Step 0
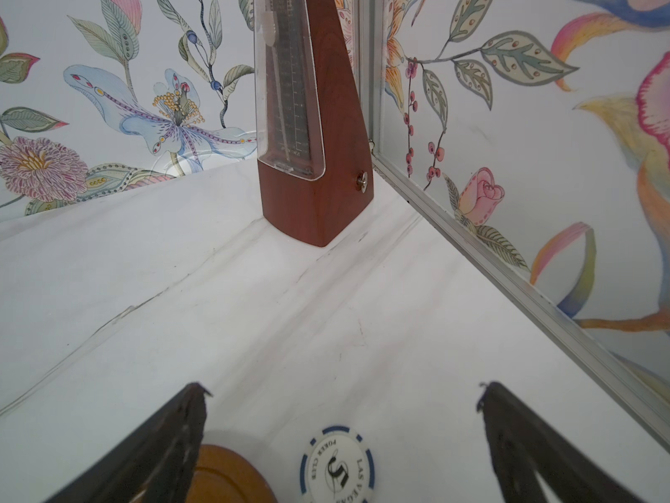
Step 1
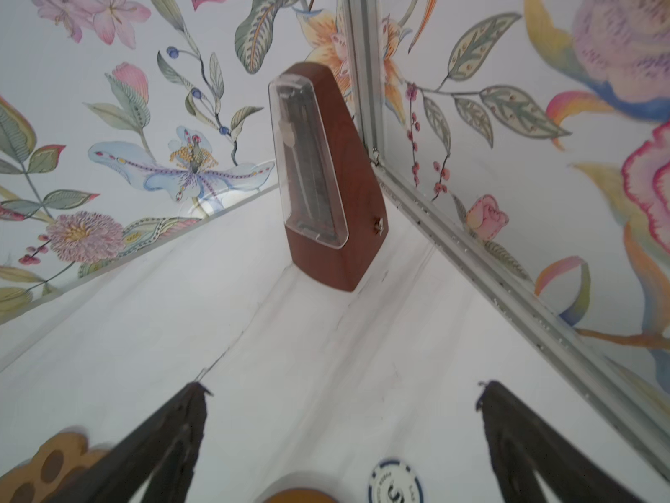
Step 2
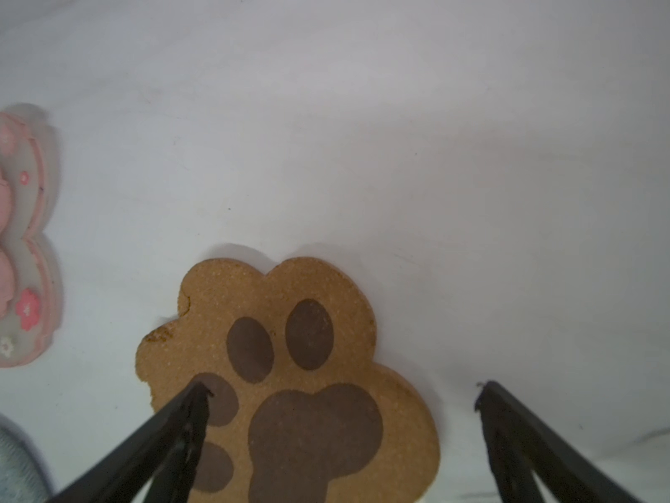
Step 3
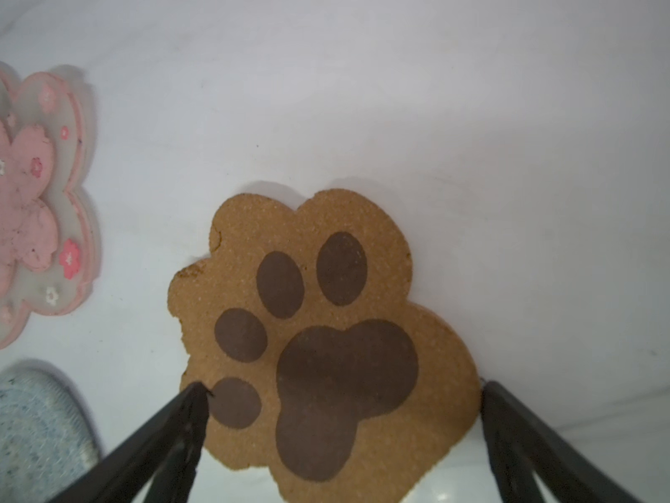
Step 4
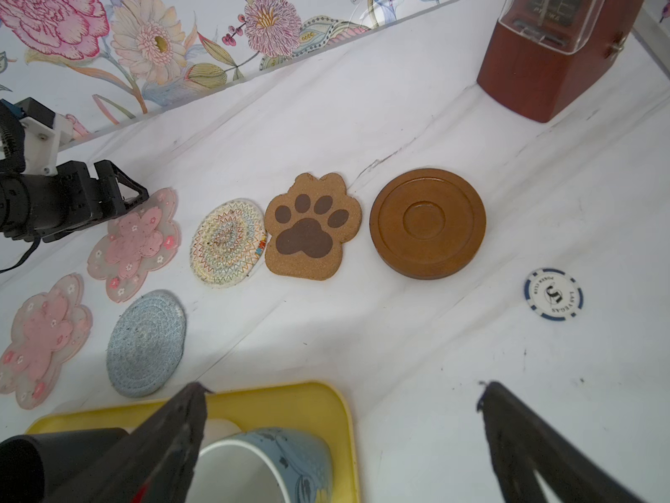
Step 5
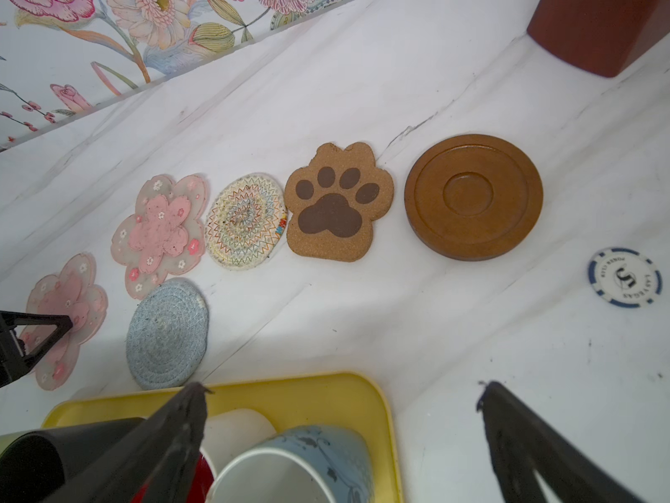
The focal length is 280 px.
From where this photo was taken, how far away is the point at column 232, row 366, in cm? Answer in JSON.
{"value_cm": 27.9}
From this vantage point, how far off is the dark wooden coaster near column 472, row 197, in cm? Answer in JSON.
{"value_cm": 23.9}
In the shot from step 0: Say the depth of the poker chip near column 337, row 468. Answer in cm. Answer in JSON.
{"value_cm": 15.7}
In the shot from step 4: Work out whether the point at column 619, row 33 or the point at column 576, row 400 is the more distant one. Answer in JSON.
{"value": "point at column 619, row 33"}
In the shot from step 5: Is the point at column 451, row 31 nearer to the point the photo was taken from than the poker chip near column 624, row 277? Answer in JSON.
{"value": false}
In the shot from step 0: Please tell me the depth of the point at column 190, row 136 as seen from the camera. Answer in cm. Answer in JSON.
{"value_cm": 42.5}
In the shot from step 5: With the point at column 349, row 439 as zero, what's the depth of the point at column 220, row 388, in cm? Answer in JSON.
{"value_cm": 8.1}
